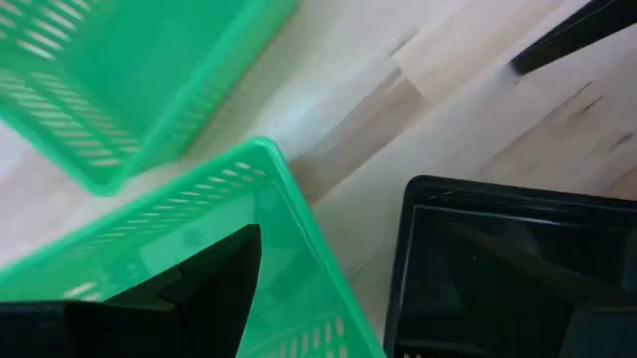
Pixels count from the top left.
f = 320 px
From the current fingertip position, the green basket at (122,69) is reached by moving 12.7 cm left, 5.4 cm up and 10.2 cm forward.
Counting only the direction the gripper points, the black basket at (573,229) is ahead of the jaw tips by 6.6 cm.
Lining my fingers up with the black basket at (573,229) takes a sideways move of 13.4 cm right.
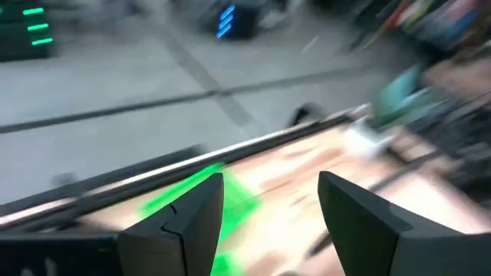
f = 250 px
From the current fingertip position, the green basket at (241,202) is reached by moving 2.3 cm left, 19.8 cm down and 27.9 cm forward.
